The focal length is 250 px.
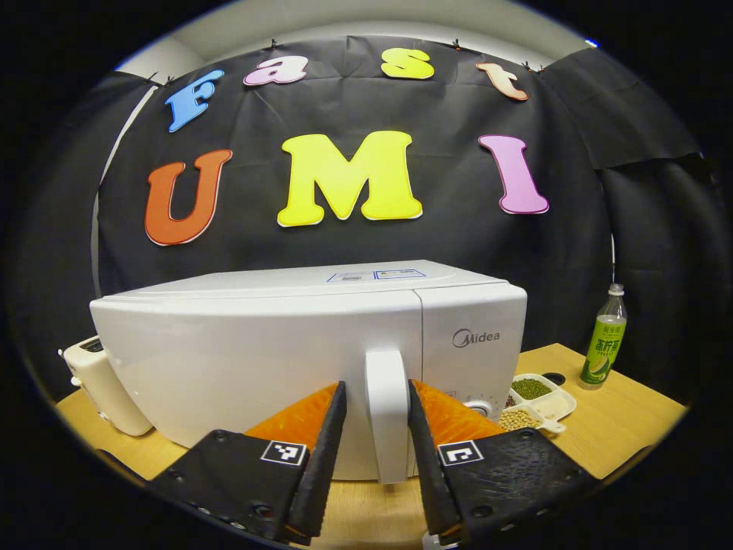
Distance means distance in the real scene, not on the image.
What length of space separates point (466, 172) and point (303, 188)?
414 mm

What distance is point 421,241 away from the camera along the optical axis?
21.76 inches

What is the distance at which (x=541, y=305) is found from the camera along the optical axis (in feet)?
1.793

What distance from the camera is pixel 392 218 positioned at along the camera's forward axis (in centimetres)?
55.1

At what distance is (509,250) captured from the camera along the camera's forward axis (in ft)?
1.779

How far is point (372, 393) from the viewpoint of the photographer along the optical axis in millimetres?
105

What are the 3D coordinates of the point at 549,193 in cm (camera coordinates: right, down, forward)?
(52.9, -27.5, 52.8)

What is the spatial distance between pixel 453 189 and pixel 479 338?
0.531 meters

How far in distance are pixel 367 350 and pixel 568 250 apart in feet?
2.372

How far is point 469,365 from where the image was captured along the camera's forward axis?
0.430 ft

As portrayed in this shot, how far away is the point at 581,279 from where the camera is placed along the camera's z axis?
20.80 inches

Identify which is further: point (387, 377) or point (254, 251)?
point (254, 251)

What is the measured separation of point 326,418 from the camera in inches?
3.75

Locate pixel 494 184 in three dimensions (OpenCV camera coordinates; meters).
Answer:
(0.332, -0.273, 0.538)

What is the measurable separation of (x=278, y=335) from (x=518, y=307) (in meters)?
0.142

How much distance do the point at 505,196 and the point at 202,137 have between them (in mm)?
890

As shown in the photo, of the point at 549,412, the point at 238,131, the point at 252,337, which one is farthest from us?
the point at 238,131

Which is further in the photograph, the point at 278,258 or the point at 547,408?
the point at 278,258

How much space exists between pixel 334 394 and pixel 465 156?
67.7 centimetres

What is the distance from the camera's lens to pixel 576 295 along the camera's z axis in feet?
1.753

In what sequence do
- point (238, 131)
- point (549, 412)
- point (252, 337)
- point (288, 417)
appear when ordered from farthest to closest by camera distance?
point (238, 131) > point (549, 412) > point (252, 337) > point (288, 417)

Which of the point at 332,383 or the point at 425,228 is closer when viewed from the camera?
the point at 332,383

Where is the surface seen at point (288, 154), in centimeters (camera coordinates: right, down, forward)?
(-20.2, -34.6, 52.9)
